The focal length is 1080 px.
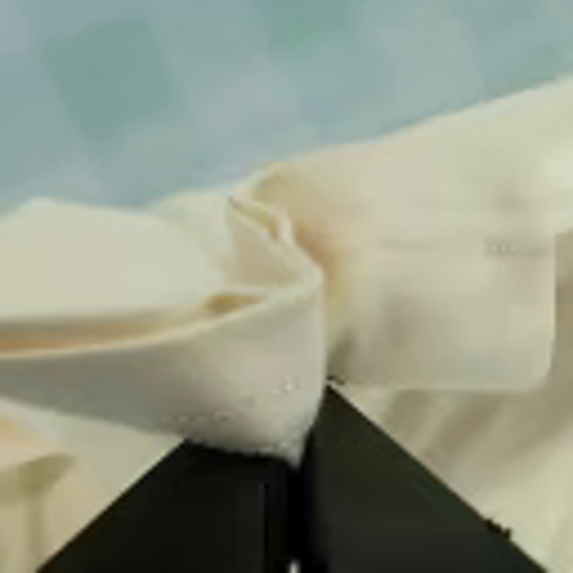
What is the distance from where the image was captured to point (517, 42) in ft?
1.342

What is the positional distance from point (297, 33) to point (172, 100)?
5.3 cm

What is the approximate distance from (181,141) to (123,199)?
2.8cm

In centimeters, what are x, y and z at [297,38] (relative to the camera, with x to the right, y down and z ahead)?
(0.4, -8.7, 37.4)

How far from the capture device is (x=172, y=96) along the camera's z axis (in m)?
0.356

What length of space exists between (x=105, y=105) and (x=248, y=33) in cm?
5.7

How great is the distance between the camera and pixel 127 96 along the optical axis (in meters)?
0.350

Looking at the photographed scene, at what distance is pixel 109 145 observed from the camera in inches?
13.66

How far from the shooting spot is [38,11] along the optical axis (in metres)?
0.341

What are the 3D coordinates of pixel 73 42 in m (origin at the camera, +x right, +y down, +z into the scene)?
(-0.068, -0.079, 0.345)

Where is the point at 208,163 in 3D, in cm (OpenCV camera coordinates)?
(-2.6, -4.1, 35.9)

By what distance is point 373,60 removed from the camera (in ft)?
1.264

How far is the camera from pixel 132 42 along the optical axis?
0.352 meters

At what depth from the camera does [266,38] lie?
37.0 cm

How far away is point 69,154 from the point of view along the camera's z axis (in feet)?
1.122

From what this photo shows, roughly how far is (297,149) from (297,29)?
0.141ft
